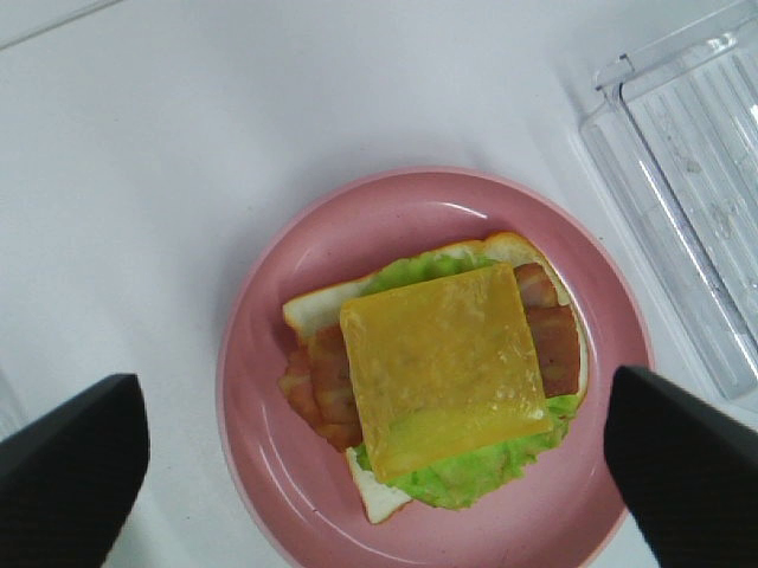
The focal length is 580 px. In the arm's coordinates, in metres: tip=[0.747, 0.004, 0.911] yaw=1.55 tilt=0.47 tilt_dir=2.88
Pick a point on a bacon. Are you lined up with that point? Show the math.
Bacon: at (551, 324)
Spot straight below the gripper: (331, 356)
Gap right in the image ≈ 0.104 m
Gap up in the image ≈ 0.015 m
Image right, in the arm's axes = (cos(yaw), sin(yaw)) = (cos(1.55), sin(1.55)) = (0.021, 1.000)
Image up, in the arm's axes = (-sin(yaw), cos(yaw)) = (-1.000, 0.021)
Move = gap right × image right + gap up × image up = 0.104 × (0.021, 1.000) + 0.015 × (-1.000, 0.021) = (-0.013, 0.104) m
Target = tip + move = (0.747, 0.004) + (-0.013, 0.104) = (0.734, 0.108) m
Distance to move = √((-0.013)² + 0.104²) = 0.105 m
Lined up (within 0.02 m)? 0.105 ≥ 0.02, so no
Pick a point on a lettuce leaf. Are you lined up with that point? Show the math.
Lettuce leaf: at (451, 484)
Spot straight below the gripper: (331, 356)
Gap right in the image ≈ 0.057 m
Gap up in the image ≈ -0.059 m
Image right, in the arm's axes = (cos(yaw), sin(yaw)) = (cos(1.55), sin(1.55)) = (0.021, 1.000)
Image up, in the arm's axes = (-sin(yaw), cos(yaw)) = (-1.000, 0.021)
Move = gap right × image right + gap up × image up = 0.057 × (0.021, 1.000) + (-0.059) × (-1.000, 0.021) = (0.060, 0.056) m
Target = tip + move = (0.747, 0.004) + (0.060, 0.056) = (0.807, 0.060) m
Distance to move = √(0.060² + 0.056²) = 0.082 m
Lined up (within 0.02 m)? 0.082 ≥ 0.02, so no
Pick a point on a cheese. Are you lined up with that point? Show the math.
Cheese: at (445, 379)
Spot straight below the gripper: (331, 356)
Gap right in the image ≈ 0.053 m
Gap up in the image ≈ -0.010 m
Image right, in the arm's axes = (cos(yaw), sin(yaw)) = (cos(1.55), sin(1.55)) = (0.021, 1.000)
Image up, in the arm's axes = (-sin(yaw), cos(yaw)) = (-1.000, 0.021)
Move = gap right × image right + gap up × image up = 0.053 × (0.021, 1.000) + (-0.010) × (-1.000, 0.021) = (0.011, 0.053) m
Target = tip + move = (0.747, 0.004) + (0.011, 0.053) = (0.758, 0.057) m
Distance to move = √(0.011² + 0.053²) = 0.054 m
Lined up (within 0.02 m)? 0.054 ≥ 0.02, so no
